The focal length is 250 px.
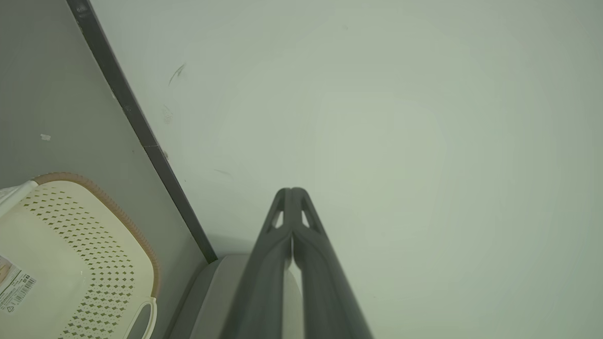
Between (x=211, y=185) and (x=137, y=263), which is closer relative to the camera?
(x=137, y=263)

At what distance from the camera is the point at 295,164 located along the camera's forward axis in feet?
2.023

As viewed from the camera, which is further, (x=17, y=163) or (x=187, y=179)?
(x=187, y=179)

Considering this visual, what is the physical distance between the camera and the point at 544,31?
1.226 ft

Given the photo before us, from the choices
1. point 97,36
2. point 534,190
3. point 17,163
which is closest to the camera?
point 17,163

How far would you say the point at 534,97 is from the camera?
0.438m

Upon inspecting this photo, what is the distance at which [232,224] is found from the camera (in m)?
0.787

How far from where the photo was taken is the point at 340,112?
1.706ft

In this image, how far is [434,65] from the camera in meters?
0.431

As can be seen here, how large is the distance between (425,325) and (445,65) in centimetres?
96.0

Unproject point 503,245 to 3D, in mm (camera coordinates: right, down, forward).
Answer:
(544, 206, 674)

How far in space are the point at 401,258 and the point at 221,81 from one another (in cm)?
70.9

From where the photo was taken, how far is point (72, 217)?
14.49 inches

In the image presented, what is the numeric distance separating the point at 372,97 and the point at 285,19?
0.215 meters

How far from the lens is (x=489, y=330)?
2.667ft

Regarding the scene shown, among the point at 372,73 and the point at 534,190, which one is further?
the point at 534,190

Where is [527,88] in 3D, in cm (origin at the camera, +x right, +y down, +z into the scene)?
(39.9, -14.4, 43.0)

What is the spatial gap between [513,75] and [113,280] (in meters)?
0.793

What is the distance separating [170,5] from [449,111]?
0.553 m

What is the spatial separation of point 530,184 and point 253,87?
640mm

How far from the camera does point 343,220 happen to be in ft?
2.343

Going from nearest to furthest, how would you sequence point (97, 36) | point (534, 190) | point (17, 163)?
point (17, 163), point (97, 36), point (534, 190)

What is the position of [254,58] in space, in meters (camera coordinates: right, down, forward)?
(-0.090, -0.211, 0.471)
